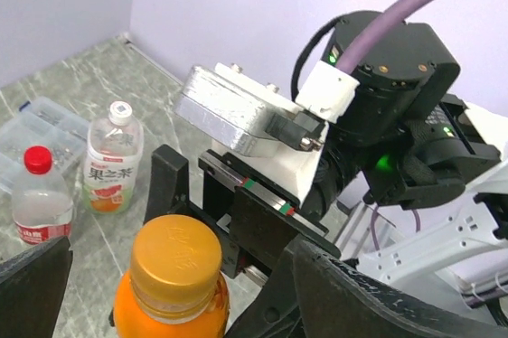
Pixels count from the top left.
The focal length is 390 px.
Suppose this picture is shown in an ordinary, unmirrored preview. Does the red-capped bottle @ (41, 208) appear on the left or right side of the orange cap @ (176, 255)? left
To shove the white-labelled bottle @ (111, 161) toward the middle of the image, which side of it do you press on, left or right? left
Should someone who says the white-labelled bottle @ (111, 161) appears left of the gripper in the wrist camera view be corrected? no
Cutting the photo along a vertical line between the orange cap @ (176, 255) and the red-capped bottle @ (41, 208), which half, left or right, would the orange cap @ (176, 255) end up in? right
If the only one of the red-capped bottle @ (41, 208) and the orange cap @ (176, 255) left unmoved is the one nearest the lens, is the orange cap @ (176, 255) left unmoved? yes
